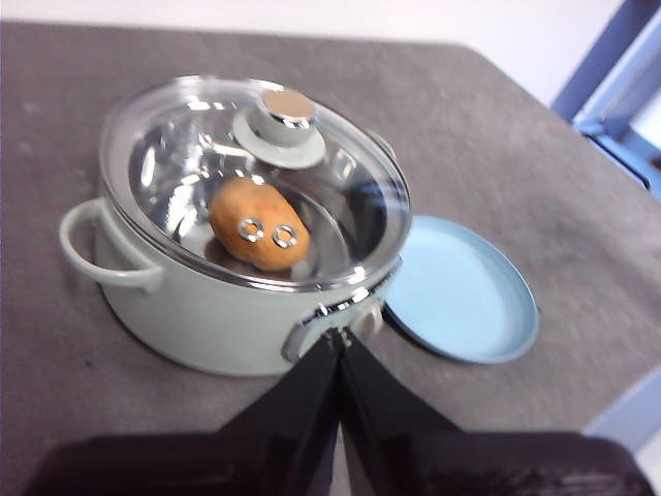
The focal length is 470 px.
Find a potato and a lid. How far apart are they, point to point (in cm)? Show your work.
Potato: pixel (244, 204), depth ~ 38.5 cm
Lid: pixel (193, 133), depth ~ 41.3 cm
Offset in the image plane ~ 8.1 cm
Depth offset = 41.3 - 38.5 = 2.8 cm
Distance = sqrt(offset in the image plane**2 + depth offset**2) = sqrt(8.1**2 + 2.8**2) = 8.6 cm
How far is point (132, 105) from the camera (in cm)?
37.1
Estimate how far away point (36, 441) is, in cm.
32.1
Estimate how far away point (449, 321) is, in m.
0.500
